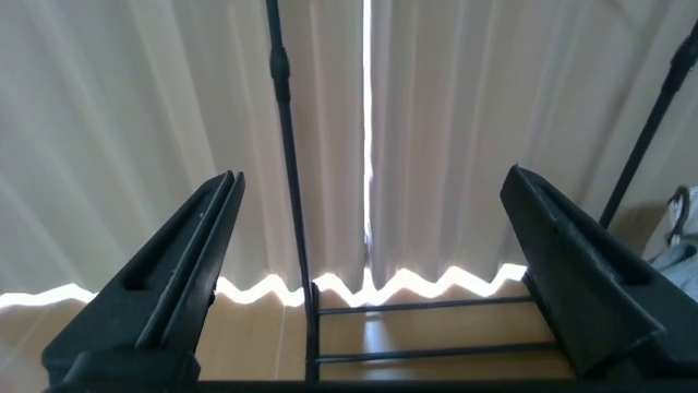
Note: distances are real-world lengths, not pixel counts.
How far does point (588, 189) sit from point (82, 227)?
1.50 meters

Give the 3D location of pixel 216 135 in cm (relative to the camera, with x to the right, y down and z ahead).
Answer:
(-32.0, -14.8, 87.3)

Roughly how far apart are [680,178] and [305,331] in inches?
46.60

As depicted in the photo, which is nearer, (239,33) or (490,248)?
(239,33)

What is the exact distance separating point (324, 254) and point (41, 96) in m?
0.85

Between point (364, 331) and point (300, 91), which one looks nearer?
point (300, 91)

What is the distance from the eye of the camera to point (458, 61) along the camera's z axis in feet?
2.61

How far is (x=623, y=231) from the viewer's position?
112.1cm

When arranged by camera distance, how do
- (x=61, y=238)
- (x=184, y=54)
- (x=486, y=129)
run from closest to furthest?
(x=184, y=54) < (x=486, y=129) < (x=61, y=238)

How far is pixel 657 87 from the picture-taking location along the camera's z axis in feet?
2.82

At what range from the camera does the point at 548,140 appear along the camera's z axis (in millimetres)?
957

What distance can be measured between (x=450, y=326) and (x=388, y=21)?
0.89 metres

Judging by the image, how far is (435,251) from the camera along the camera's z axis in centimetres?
114.8

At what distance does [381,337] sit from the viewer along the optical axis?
3.598 feet

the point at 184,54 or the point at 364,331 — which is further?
the point at 364,331

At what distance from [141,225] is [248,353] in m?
0.50

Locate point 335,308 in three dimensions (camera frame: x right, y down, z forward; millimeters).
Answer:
(-39, 368, 1172)

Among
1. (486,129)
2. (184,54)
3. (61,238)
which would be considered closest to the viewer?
(184,54)

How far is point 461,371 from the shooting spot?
1004 millimetres

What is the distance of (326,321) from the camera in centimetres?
114.6

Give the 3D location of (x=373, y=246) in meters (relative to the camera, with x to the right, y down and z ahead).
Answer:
(0.081, 0.155, 1.111)

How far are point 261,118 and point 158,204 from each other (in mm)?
432

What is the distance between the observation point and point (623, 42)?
802 millimetres
